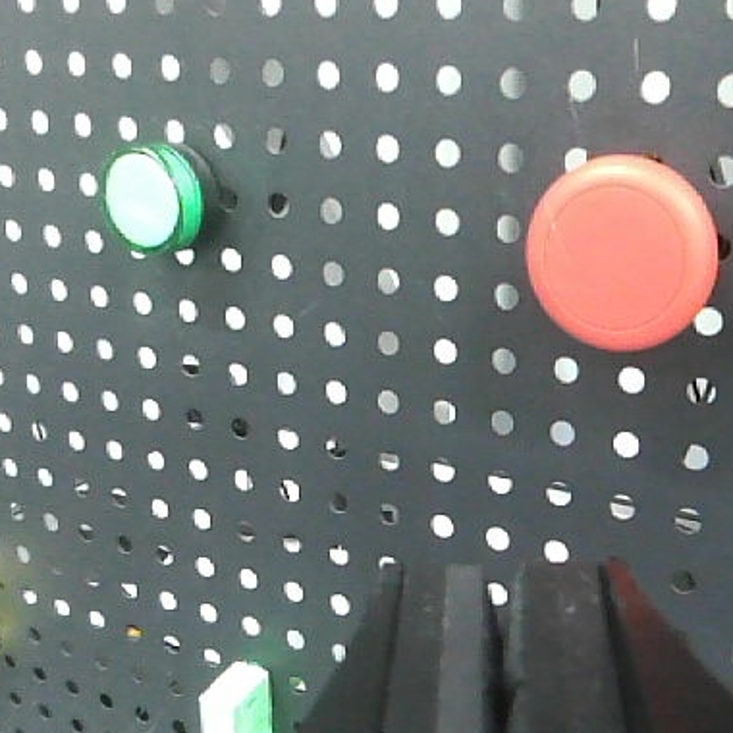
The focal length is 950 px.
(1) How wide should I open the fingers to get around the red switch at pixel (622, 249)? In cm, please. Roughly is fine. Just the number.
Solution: 4
